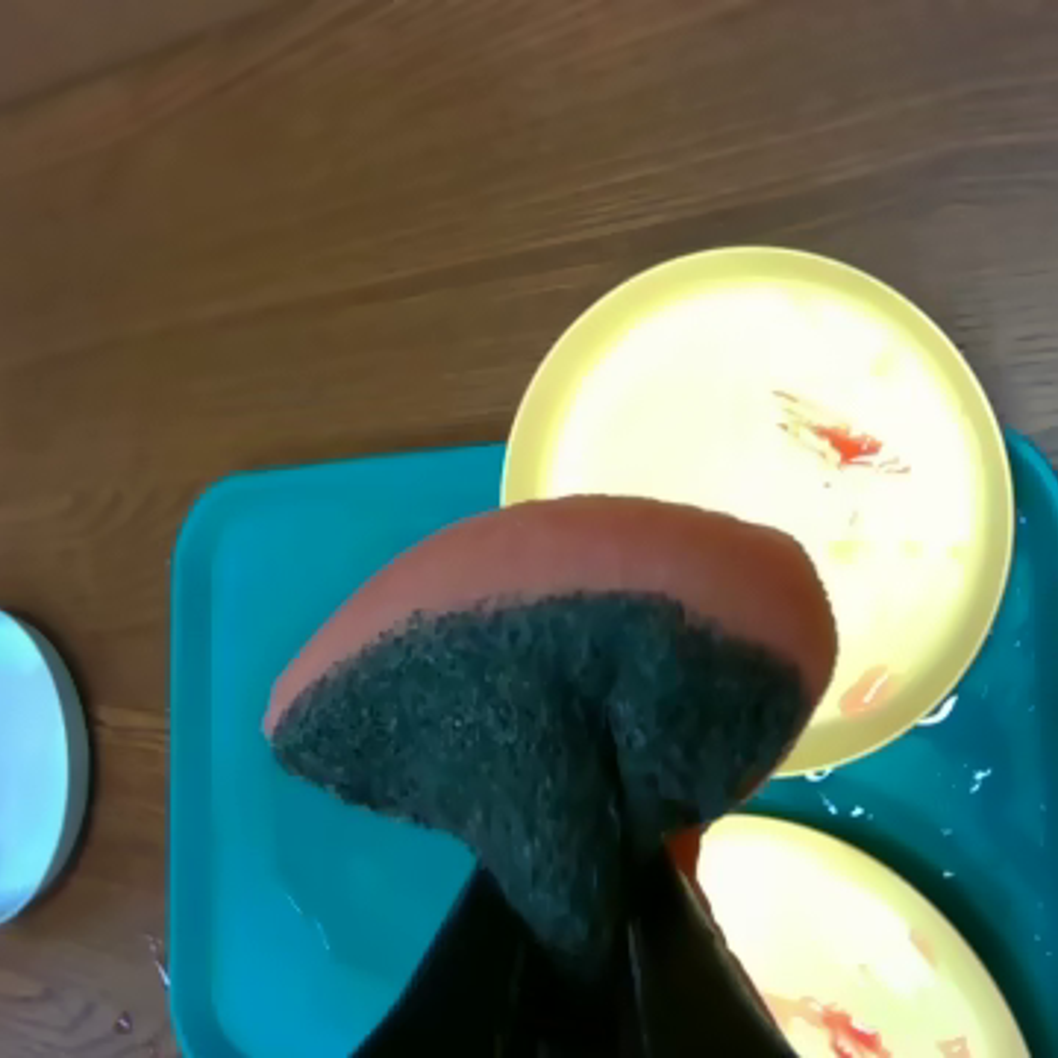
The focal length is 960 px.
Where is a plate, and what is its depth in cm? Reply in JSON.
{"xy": [753, 392], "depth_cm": 34.6}
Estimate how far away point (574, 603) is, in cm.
7.9
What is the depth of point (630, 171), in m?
0.40
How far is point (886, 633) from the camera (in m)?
0.33
